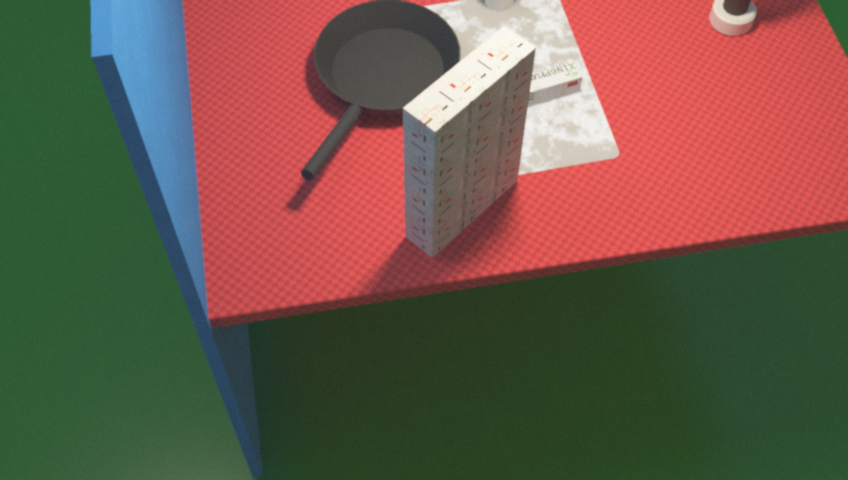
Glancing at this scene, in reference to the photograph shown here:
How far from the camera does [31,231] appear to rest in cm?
232.7

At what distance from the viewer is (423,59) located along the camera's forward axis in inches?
69.74

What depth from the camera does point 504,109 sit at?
1435mm

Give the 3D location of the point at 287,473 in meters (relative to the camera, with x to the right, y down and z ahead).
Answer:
(-0.263, 0.450, 2.035)

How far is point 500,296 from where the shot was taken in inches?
88.43

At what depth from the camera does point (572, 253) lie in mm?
1574

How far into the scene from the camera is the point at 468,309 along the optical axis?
2.229m

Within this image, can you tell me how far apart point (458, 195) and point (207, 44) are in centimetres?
57.8

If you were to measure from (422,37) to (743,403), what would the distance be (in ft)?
3.228

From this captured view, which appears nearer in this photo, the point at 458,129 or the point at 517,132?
the point at 458,129

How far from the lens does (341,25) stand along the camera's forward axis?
5.829 feet

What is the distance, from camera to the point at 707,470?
2043 mm

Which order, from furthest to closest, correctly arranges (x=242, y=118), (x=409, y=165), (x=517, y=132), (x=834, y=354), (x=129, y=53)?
(x=834, y=354)
(x=242, y=118)
(x=517, y=132)
(x=409, y=165)
(x=129, y=53)

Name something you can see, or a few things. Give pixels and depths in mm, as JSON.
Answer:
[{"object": "pan", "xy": [379, 62], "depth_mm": 1767}]

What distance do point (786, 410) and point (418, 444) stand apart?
0.738 m

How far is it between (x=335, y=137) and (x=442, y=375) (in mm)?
708

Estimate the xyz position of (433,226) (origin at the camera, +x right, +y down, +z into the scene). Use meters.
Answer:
(0.013, -0.019, 1.496)

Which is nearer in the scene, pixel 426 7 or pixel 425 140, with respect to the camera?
pixel 425 140
